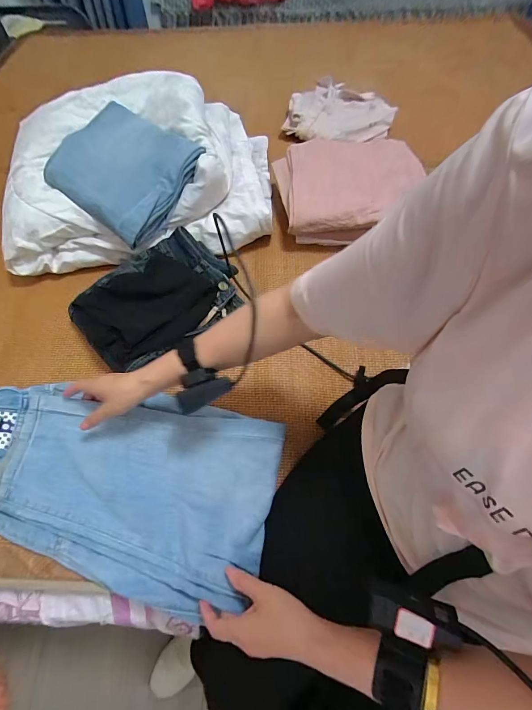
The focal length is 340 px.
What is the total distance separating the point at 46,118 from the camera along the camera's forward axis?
688 mm

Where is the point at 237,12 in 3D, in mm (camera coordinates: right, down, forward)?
(-132, -1428, 1447)

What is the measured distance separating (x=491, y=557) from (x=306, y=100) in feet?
3.35

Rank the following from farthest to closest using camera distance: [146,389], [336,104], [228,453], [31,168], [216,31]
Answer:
1. [216,31]
2. [336,104]
3. [31,168]
4. [228,453]
5. [146,389]

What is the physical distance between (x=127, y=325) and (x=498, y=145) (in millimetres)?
492

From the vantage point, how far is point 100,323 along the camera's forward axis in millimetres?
531

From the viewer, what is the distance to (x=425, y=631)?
284 millimetres

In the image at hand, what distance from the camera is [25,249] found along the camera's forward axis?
1.980 ft

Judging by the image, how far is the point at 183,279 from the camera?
1.933ft

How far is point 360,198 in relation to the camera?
66.9 cm

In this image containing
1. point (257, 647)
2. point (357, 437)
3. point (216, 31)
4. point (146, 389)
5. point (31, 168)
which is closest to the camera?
point (257, 647)

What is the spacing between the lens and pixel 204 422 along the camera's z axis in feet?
1.68

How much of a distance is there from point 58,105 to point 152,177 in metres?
0.30

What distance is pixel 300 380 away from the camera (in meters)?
0.58

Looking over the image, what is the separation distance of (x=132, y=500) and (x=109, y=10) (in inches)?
85.10

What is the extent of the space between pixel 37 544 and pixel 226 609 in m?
0.27

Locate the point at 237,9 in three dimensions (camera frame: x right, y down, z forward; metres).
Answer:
(-0.129, -1.430, 1.437)

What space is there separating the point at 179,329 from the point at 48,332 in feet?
0.85

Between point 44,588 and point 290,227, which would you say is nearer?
point 44,588

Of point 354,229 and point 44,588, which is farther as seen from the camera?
point 354,229

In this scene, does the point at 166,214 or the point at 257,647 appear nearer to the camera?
the point at 257,647

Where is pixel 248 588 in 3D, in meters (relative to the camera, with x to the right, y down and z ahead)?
(-0.021, 0.252, 0.361)

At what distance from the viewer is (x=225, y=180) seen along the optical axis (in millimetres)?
639
